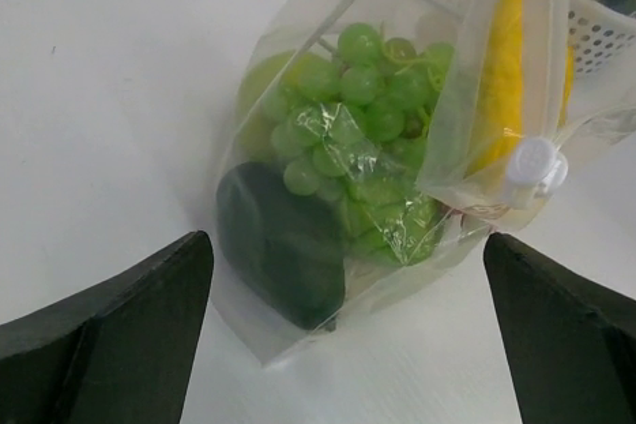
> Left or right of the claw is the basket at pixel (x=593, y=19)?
Right.
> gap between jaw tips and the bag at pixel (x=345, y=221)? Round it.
10 centimeters.
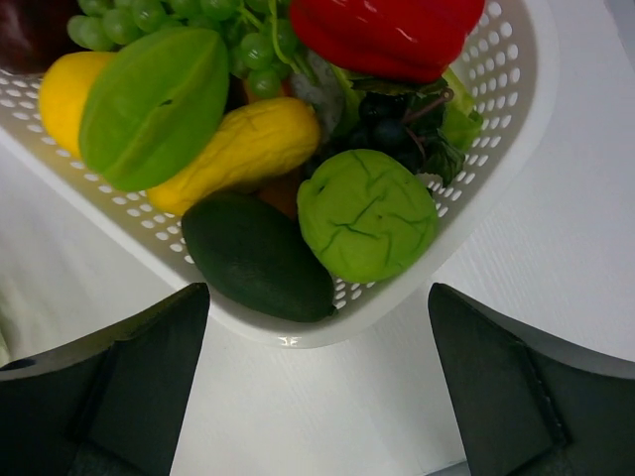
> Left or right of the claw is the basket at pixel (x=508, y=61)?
Right.
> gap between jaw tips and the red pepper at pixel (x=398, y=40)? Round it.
13 centimeters.
